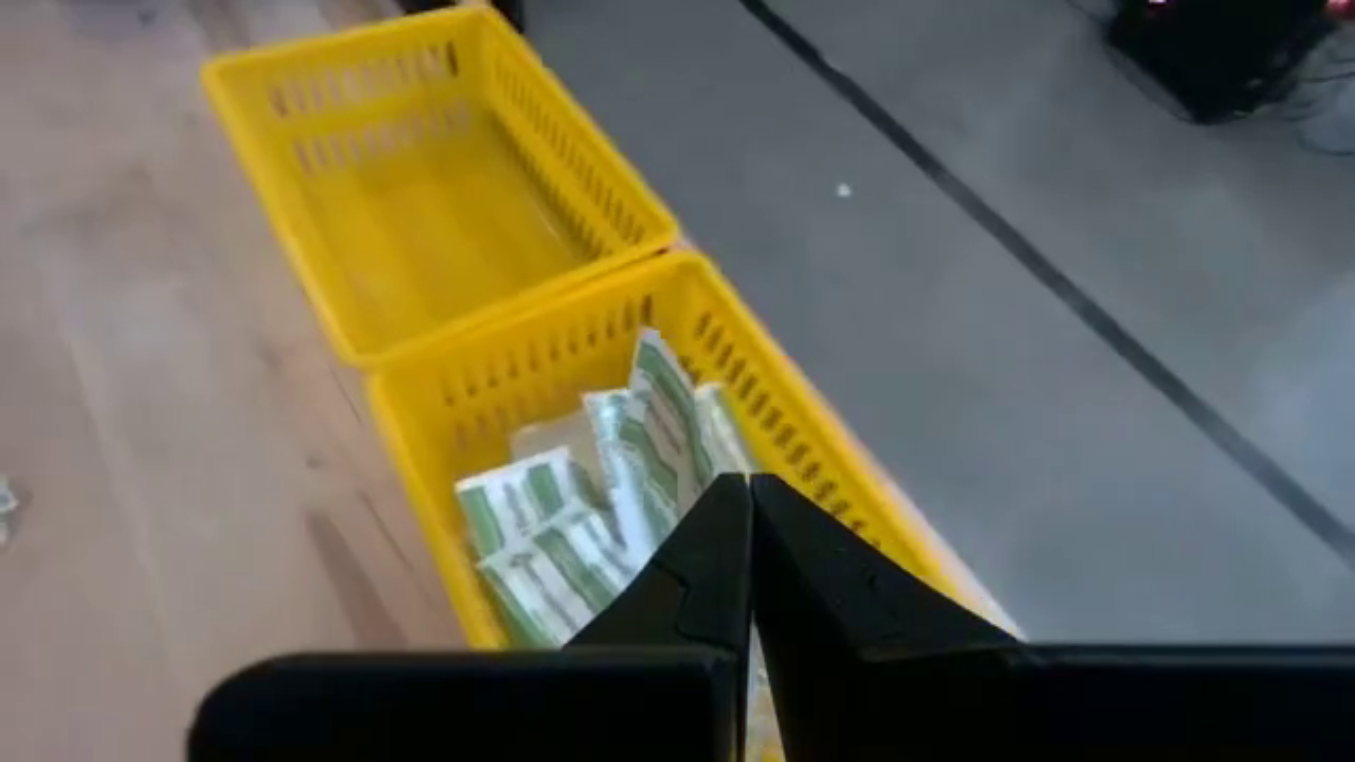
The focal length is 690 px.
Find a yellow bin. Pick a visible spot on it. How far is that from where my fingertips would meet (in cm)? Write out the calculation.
Where the fingertips would meet: pixel (753, 497), depth ≈ 10.9 cm
Yellow bin: pixel (454, 197), depth ≈ 30.3 cm
Ahead = object depth − fingertip depth = 30.3 − 10.9 = 19.4 cm
Right of the fingertips ≈ -11.4 cm
Down from the fingertips ≈ -10.0 cm
Straight-line distance = √(ahead² + right² + down²) = √(19.4² + (-11.4)² + (-10.0)²) = 24.6 cm
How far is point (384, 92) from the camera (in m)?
0.285
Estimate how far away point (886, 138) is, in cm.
179.1
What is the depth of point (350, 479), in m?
0.234
